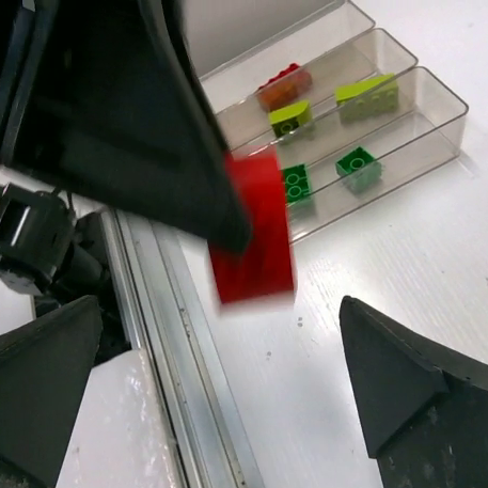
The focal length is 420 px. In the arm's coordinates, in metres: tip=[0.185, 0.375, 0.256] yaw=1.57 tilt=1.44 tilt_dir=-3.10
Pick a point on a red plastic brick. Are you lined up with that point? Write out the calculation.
Red plastic brick: at (260, 272)
Where the gripper would land, going straight down: (325, 423)
Error right in the image ~ 0.016 m (measured parallel to the ground, though from here the point appears left of the landing spot)
Error up in the image ~ 0.012 m
Image right, in the arm's axes = (cos(yaw), sin(yaw)) = (cos(1.57), sin(1.57)) = (0.001, 1.000)
Image up, in the arm's axes = (-sin(yaw), cos(yaw)) = (-1.000, 0.001)
Move = error right * image right + error up * image up = 0.016 * (0.001, 1.000) + 0.012 * (-1.000, 0.001) = (-0.012, 0.016) m
Goal = tip + move = (0.185, 0.375) + (-0.012, 0.016) = (0.173, 0.391) m
Length of the move = sqrt((-0.012)**2 + 0.016**2) = 0.02000 m
Lined up (within 0.02 m)? 0.02000 >= 0.02, so no
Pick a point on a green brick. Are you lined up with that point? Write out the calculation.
Green brick: at (364, 178)
Where the gripper would land, going straight down: (325, 423)
Error right in the image ~ 0.066 m
Error up in the image ~ 0.204 m
Image right, in the arm's axes = (cos(yaw), sin(yaw)) = (cos(1.57), sin(1.57)) = (0.001, 1.000)
Image up, in the arm's axes = (-sin(yaw), cos(yaw)) = (-1.000, 0.001)
Move = error right * image right + error up * image up = 0.066 * (0.001, 1.000) + 0.204 * (-1.000, 0.001) = (-0.204, 0.066) m
Goal = tip + move = (0.185, 0.375) + (-0.204, 0.066) = (-0.019, 0.441) m
Length of the move = sqrt((-0.204)**2 + 0.066**2) = 0.214 m
Lined up (within 0.02 m)? 0.214 >= 0.02, so no
